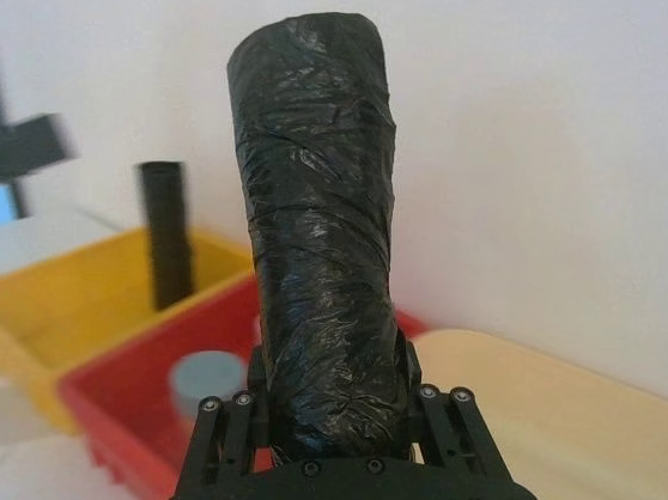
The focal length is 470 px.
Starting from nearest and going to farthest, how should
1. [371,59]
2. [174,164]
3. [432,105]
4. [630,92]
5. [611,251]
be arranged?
[371,59] → [630,92] → [611,251] → [432,105] → [174,164]

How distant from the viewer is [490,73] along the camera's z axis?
335mm

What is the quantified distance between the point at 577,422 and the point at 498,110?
23.9 cm

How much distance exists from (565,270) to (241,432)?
29.3cm

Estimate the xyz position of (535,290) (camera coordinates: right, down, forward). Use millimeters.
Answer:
(155, 31, 367)

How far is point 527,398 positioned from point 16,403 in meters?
0.418

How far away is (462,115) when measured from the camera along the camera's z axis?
356 mm

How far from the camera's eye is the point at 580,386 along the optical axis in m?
0.347

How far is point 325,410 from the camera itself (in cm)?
13.9

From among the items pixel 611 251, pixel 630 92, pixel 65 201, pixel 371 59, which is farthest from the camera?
pixel 65 201

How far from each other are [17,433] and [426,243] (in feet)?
1.197

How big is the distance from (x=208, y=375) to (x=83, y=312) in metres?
0.258

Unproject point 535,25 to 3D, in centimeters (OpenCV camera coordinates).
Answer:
(13.0, -14.5, 30.9)

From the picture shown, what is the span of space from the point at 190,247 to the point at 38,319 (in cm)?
17.0

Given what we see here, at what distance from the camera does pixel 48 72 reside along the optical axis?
674mm

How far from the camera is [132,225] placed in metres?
0.673

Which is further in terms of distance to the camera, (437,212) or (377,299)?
(437,212)

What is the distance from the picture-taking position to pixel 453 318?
415mm

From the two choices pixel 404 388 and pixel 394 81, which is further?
pixel 394 81

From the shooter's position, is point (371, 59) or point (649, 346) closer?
point (371, 59)

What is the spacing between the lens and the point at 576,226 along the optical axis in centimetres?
33.6

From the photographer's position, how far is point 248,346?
462 millimetres

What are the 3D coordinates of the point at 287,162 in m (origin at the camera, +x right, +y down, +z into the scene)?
(-0.014, -0.026, 0.138)
